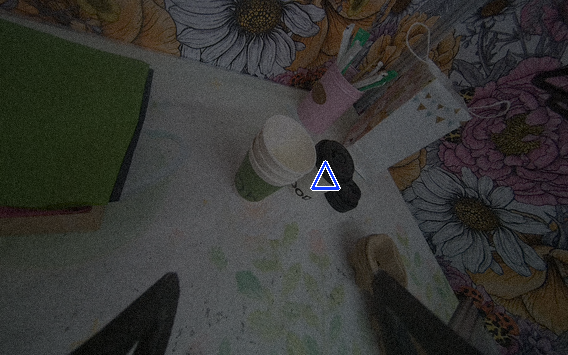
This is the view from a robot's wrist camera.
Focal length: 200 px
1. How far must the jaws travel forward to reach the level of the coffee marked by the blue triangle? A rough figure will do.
24 cm ahead.
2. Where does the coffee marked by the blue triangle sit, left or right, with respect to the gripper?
From what I can see, right.
